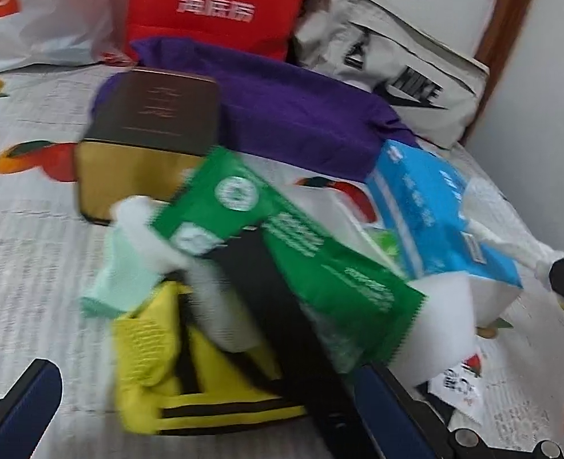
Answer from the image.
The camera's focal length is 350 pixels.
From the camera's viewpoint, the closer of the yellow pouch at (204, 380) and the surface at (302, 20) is the yellow pouch at (204, 380).
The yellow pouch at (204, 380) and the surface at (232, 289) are 4 centimetres apart.
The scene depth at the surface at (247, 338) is 14 centimetres.
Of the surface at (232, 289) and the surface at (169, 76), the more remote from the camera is the surface at (169, 76).
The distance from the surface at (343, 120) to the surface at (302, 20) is 18 centimetres.
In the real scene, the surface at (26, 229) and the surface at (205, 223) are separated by 12 centimetres, point to point.
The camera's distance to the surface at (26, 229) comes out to 17 centimetres.
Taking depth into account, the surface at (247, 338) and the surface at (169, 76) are 20 centimetres apart.
